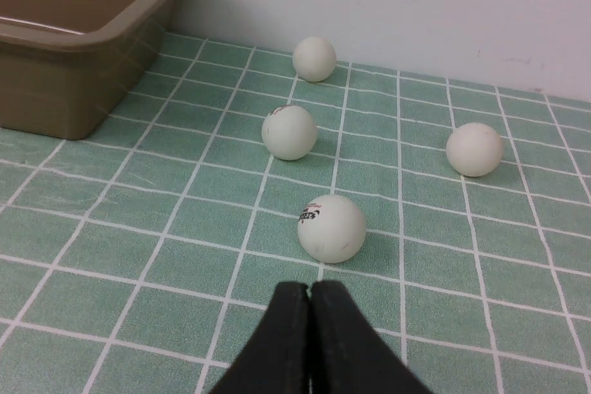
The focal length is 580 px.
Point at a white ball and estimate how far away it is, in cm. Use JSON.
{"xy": [333, 219], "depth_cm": 33.1}
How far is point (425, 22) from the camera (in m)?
0.558
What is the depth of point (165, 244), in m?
0.349
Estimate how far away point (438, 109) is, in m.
0.530
